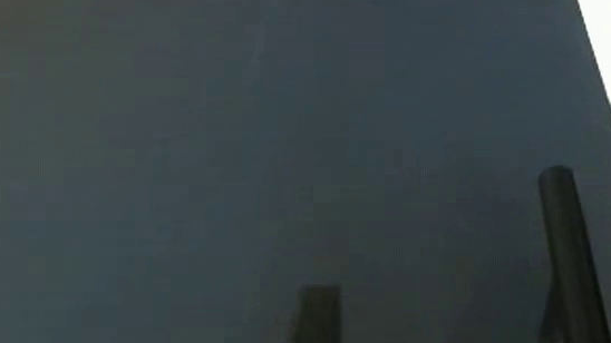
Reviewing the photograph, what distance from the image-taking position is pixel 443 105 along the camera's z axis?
317 millimetres

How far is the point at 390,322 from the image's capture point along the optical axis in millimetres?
221

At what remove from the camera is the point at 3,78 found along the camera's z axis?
1.129 feet

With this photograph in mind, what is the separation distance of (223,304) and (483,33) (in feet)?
0.651

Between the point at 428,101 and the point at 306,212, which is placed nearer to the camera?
the point at 306,212

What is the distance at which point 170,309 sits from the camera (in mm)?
230

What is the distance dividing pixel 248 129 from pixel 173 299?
0.091 metres

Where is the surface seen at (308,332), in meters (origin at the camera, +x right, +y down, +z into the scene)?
(0.001, 0.027, 0.134)

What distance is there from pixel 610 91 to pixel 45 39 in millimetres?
413

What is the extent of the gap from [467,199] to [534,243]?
1.16 inches

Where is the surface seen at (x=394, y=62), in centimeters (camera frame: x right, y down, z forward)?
(3.8, -4.6, 34.7)

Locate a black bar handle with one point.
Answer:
(583, 319)

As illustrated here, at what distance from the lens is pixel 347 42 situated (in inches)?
14.33

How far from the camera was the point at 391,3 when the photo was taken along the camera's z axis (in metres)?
0.397

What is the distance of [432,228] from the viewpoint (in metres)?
0.254

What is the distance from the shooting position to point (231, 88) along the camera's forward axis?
0.333 meters
